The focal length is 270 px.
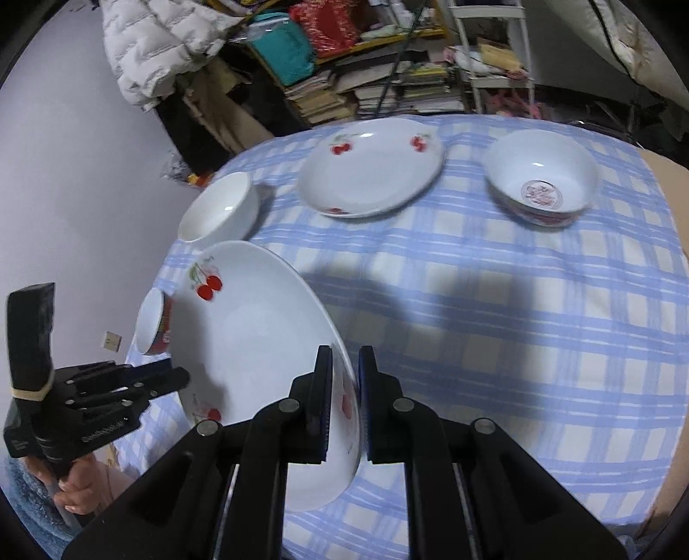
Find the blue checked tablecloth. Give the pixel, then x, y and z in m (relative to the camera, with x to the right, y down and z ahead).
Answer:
(495,328), at (0.122, 0.034, 0.186)

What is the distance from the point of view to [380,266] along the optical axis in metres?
0.25

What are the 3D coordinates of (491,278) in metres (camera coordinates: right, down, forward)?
(0.126, -0.006, 0.203)

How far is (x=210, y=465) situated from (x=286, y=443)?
0.078 ft

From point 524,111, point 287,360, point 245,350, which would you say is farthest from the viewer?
point 524,111

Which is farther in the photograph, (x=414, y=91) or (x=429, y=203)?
(x=414, y=91)

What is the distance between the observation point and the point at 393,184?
0.29 meters

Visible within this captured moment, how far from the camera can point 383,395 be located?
0.09 m

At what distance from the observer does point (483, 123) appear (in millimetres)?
274

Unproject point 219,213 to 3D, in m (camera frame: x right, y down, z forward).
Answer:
(-0.205, -0.119, 0.394)

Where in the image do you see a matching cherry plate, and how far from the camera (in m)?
(370, 168), 0.321 m

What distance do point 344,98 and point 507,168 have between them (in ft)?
3.02

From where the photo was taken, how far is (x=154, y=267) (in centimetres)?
107.0

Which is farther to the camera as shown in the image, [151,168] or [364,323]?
[151,168]

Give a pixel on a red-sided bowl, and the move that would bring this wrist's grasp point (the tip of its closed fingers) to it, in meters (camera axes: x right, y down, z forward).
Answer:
[150,320], offset (-0.335, 0.024, 0.238)

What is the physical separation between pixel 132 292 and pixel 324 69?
4.240 ft

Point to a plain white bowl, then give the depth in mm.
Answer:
(219,206), 391 mm

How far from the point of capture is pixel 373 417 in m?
0.08

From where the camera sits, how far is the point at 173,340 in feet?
0.62

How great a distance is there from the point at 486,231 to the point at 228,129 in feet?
3.81

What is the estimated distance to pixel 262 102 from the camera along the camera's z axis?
939mm

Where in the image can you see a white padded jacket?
(155, 47)
